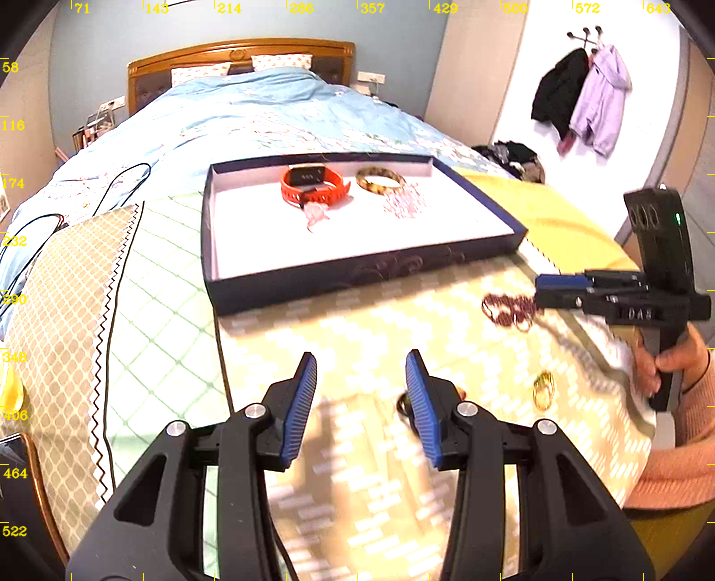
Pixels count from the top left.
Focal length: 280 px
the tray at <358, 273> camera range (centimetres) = 18
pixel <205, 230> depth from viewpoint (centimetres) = 17
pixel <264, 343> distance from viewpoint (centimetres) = 15
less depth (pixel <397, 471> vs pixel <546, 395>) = pixel <397, 471>
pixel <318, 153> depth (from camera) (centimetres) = 30
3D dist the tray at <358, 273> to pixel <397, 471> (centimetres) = 13
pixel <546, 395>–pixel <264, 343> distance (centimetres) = 19
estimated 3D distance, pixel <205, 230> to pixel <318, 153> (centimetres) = 18
